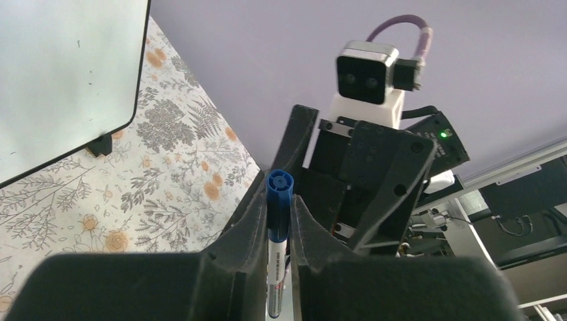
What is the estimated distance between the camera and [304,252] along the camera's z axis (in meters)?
0.076

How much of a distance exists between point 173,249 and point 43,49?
0.287m

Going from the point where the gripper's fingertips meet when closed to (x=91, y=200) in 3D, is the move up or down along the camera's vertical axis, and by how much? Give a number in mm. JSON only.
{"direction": "down", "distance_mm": 27}

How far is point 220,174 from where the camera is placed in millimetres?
610

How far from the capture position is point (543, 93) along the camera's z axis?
0.657 metres

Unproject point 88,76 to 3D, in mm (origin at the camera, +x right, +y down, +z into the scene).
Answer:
(-209, -93, 303)

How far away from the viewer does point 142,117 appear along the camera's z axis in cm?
49.1

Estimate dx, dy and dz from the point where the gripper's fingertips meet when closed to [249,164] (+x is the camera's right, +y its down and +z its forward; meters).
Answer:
(-0.088, -0.016, 0.590)

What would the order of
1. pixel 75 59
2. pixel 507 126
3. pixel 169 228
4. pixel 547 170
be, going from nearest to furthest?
pixel 75 59 < pixel 169 228 < pixel 507 126 < pixel 547 170

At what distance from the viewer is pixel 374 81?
219mm

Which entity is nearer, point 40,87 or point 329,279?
point 329,279

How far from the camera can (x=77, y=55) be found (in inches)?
10.98

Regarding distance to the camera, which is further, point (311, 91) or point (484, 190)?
point (484, 190)

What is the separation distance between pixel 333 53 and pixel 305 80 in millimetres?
96

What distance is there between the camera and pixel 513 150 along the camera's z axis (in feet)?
2.359

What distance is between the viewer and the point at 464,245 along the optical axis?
0.964 metres

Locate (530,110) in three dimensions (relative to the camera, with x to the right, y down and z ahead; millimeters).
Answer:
(584, -128, 676)

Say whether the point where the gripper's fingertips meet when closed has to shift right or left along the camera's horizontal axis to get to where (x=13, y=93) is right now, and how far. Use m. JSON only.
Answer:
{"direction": "left", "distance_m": 0.221}

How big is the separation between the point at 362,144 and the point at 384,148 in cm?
1.7

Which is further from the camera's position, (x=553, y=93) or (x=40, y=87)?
(x=553, y=93)

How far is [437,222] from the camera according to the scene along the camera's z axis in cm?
102.6

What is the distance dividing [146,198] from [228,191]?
8.05 inches

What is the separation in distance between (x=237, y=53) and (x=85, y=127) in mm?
490

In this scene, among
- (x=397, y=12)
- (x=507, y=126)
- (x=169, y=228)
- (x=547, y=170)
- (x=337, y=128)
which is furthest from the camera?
(x=547, y=170)

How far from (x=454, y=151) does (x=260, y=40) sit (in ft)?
1.944

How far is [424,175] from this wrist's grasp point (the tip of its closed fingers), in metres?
0.110

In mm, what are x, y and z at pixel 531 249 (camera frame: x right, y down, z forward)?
(3472, 1213, 4004)
